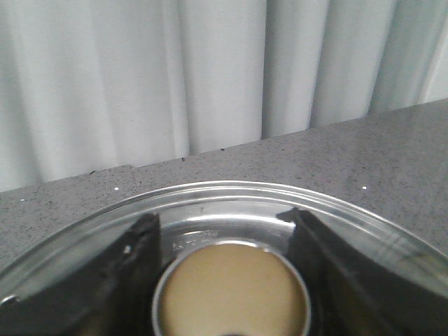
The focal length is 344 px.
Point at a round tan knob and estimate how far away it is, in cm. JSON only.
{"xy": [231, 294], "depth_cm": 8.6}
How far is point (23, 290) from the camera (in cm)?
16.3
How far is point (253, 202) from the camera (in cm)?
22.4
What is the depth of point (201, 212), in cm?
22.0
